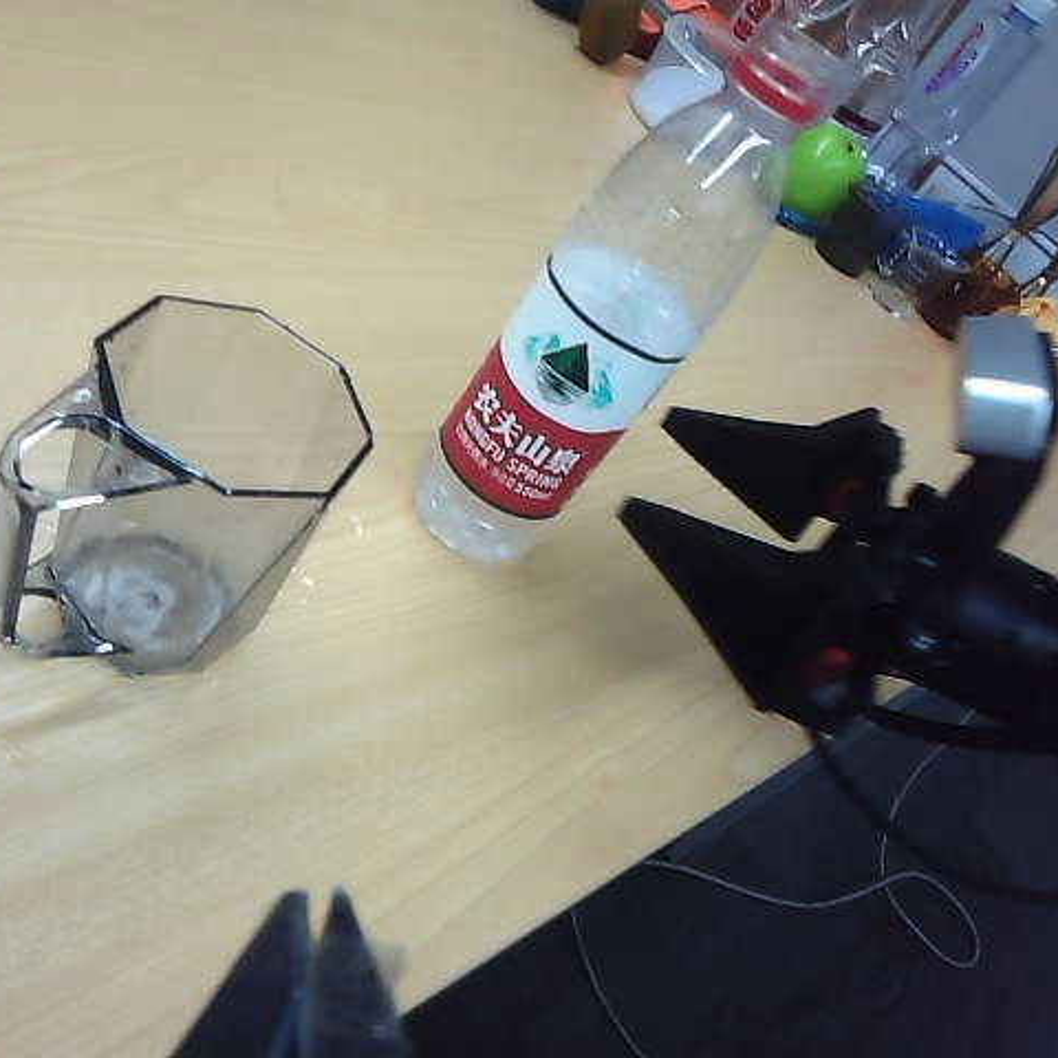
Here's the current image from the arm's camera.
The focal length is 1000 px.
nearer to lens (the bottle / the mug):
the mug
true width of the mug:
8.8 centimeters
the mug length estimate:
12.9 centimeters
